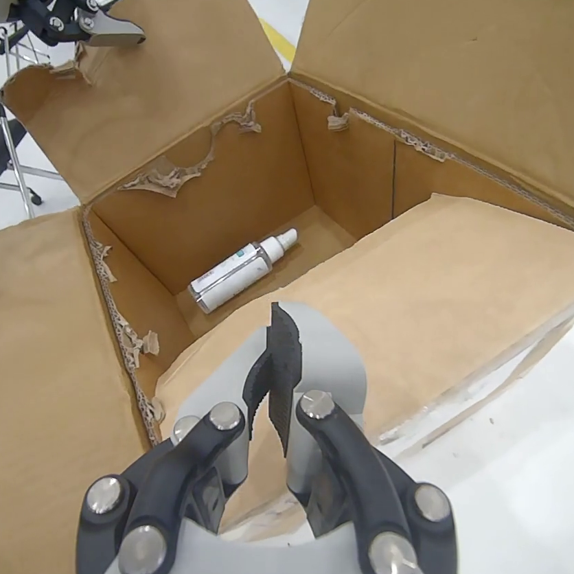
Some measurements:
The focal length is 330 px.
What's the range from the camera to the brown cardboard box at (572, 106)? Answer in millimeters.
about 143 mm

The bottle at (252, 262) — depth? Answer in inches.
about 15.2 in

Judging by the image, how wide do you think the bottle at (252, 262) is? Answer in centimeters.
about 4.0 cm

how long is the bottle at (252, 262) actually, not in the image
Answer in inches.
about 5.9 in

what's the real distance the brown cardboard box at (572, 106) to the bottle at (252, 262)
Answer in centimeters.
about 29.9 cm

